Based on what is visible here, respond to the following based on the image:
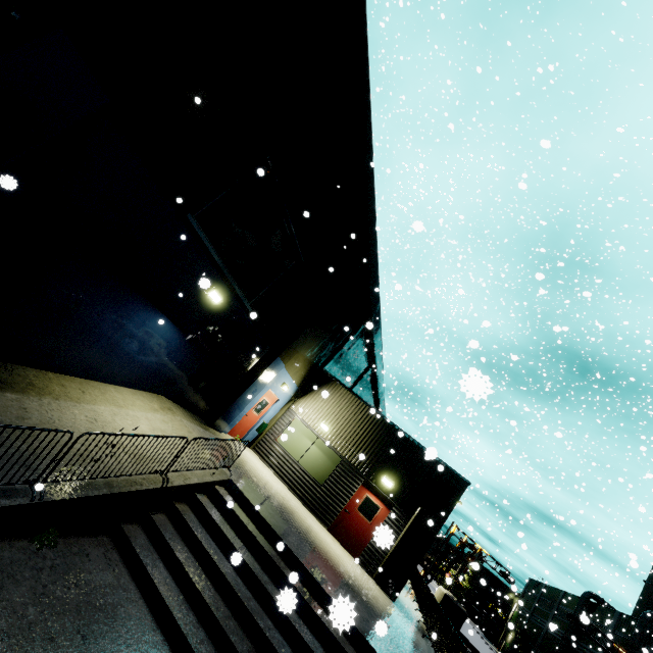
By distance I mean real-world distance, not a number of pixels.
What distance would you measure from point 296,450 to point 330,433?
174cm

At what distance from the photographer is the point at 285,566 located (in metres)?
6.94

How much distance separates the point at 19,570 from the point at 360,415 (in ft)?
41.0

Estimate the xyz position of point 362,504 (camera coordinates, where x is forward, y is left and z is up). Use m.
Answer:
(13.43, -1.49, -7.32)

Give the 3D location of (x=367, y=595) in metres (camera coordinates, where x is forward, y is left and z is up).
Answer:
(9.37, -1.19, -7.71)

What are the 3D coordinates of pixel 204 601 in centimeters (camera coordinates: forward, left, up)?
(535, 200, -450)

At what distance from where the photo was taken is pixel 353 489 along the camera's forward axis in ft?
44.9

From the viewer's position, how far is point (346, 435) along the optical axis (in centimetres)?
1485

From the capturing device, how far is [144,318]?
8.06 metres

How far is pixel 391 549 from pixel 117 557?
1014cm

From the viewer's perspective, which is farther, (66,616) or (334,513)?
(334,513)

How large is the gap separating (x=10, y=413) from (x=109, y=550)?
2746 millimetres

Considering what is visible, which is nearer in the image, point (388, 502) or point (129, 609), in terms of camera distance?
point (129, 609)

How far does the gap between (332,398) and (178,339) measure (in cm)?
860

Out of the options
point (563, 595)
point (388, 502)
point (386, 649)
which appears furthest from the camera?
point (563, 595)

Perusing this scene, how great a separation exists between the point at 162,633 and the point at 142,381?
581 centimetres

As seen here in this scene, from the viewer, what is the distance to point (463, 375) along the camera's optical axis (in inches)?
75.5

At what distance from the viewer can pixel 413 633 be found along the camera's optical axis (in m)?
9.99

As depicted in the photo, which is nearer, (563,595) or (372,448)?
(372,448)

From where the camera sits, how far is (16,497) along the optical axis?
4.14 metres

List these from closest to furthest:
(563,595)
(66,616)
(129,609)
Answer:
(66,616) → (129,609) → (563,595)

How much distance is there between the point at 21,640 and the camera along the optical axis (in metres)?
3.37

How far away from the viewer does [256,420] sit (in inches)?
583
